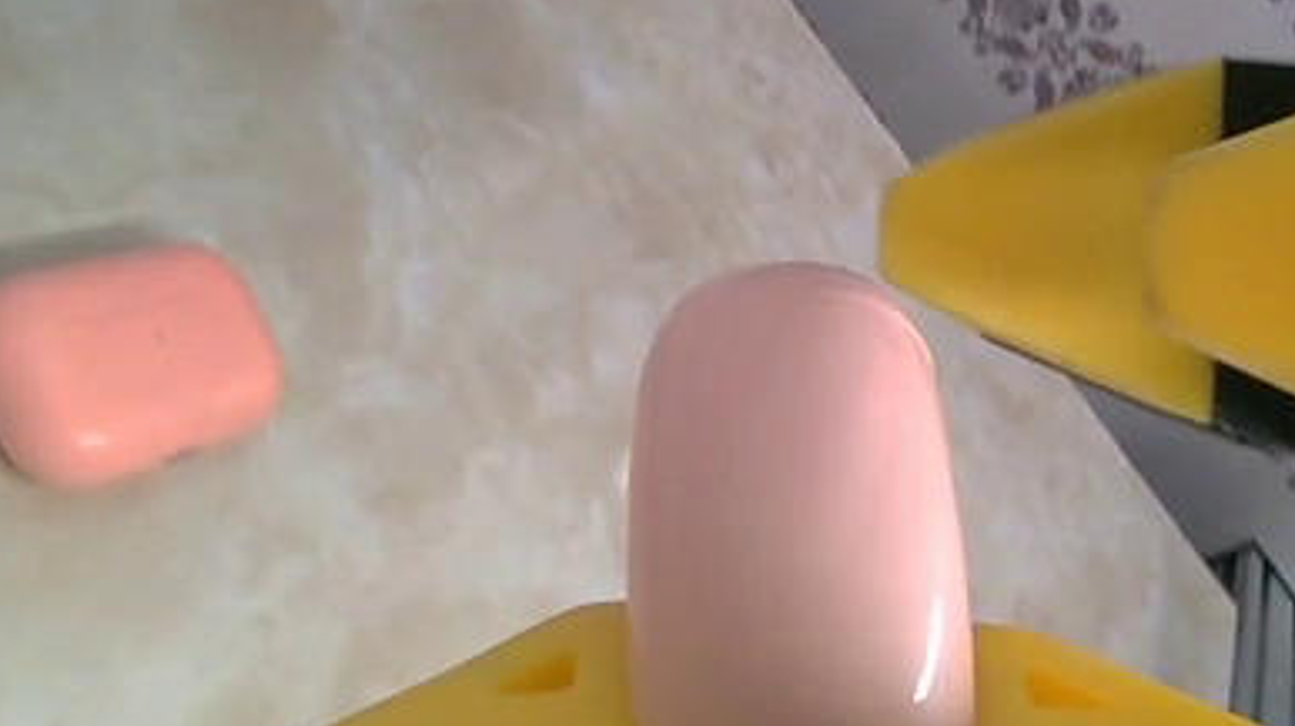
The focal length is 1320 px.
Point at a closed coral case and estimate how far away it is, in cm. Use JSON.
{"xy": [118, 363], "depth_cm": 25.4}
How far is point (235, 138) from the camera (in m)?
0.332
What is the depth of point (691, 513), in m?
0.074
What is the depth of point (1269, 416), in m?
0.206
